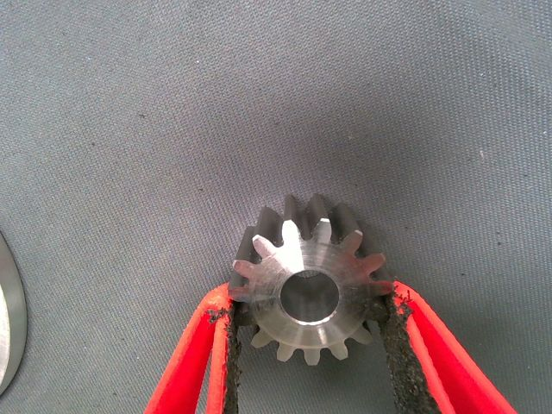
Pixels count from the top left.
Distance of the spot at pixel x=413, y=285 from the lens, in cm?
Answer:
10.5
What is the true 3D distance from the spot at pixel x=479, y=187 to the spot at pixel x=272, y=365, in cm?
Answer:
8.7
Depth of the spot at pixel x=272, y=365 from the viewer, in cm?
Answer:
11.5
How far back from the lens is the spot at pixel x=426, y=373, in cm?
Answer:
6.5
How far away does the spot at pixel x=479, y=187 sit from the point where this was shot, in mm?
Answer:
96
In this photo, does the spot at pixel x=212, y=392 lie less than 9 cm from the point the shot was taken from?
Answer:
yes
